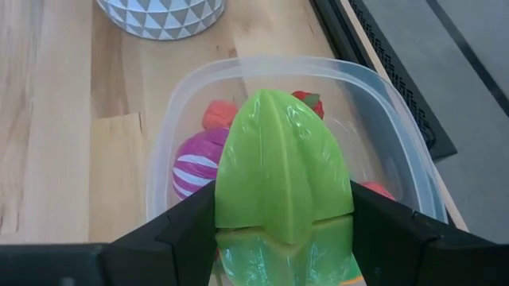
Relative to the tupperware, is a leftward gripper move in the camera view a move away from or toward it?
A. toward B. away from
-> B.
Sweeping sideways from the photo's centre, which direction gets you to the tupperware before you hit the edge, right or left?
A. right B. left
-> A.
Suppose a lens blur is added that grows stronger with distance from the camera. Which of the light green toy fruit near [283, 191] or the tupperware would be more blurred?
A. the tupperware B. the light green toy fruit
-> A.
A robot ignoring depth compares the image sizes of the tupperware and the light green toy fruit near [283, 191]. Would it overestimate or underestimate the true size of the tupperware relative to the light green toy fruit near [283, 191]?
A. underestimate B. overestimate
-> A.
